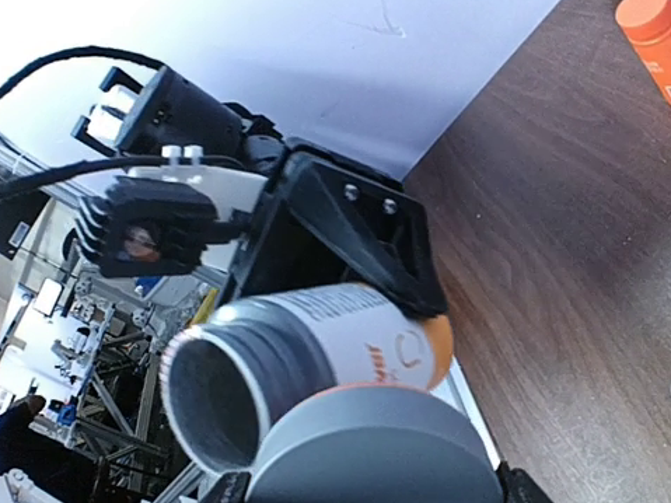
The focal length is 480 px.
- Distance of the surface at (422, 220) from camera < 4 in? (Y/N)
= N
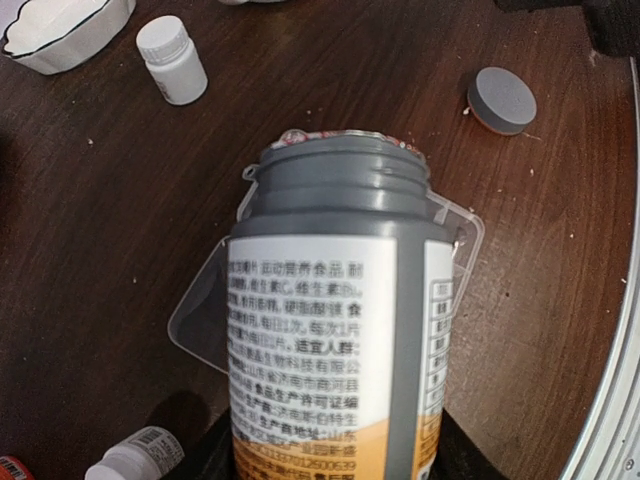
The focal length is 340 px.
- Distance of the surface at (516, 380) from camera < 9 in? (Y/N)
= Y
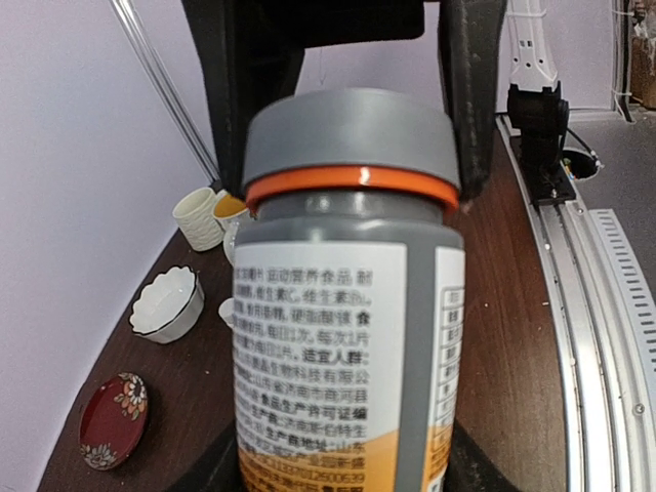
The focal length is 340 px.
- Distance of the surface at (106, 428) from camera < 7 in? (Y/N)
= N
